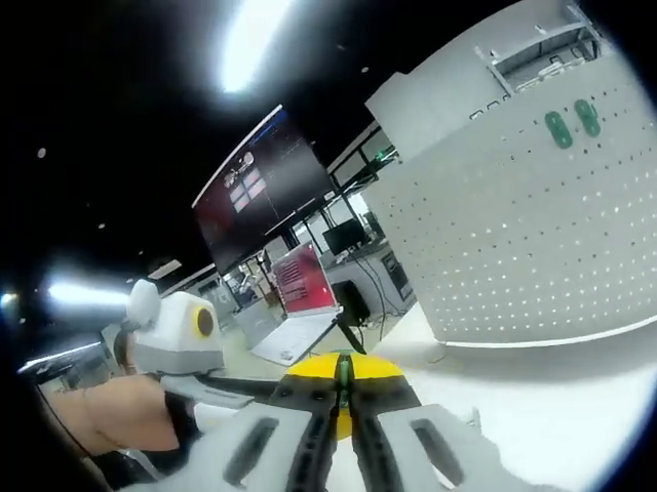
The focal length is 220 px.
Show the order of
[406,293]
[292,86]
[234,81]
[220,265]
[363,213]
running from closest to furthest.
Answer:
[220,265], [234,81], [292,86], [406,293], [363,213]

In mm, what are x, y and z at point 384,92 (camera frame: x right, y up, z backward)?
(594, 2206, -2374)

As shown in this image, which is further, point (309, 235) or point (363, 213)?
point (309, 235)

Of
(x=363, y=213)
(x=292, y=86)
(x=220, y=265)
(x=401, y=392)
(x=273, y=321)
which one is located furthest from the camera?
(x=363, y=213)

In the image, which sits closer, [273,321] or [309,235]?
[273,321]

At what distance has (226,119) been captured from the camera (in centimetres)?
185.9

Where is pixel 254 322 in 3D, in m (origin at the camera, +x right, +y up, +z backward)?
(-1.705, -1.379, -3.850)

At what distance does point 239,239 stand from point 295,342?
16.03 inches

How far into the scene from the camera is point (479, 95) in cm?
163.4

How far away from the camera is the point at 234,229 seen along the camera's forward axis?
2.345ft

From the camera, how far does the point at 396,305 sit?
102.56 inches

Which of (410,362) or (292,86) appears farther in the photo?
(292,86)

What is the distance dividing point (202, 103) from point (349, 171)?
3.432 m

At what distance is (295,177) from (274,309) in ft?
14.127

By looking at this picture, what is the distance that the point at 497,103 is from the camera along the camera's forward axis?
1.534 m

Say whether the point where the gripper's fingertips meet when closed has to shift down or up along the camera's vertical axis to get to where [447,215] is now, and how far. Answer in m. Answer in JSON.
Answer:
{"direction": "up", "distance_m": 0.109}

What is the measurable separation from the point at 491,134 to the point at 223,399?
0.364 meters

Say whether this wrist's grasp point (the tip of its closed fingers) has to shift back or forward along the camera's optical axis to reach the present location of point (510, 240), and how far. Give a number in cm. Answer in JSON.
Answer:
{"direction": "forward", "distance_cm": 10.3}

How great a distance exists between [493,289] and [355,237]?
2795mm

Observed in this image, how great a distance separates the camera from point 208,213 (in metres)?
0.748

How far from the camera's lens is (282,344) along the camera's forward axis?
2.132ft

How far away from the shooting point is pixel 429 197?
0.302m

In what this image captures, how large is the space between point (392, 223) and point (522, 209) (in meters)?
0.227

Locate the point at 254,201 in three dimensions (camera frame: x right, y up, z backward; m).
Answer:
(-0.284, 0.165, -0.655)

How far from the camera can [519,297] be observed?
9.64 inches

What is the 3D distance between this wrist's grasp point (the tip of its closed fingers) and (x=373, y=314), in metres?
2.687

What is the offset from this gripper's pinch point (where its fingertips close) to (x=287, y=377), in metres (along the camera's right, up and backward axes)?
(-0.033, 0.005, 0.053)
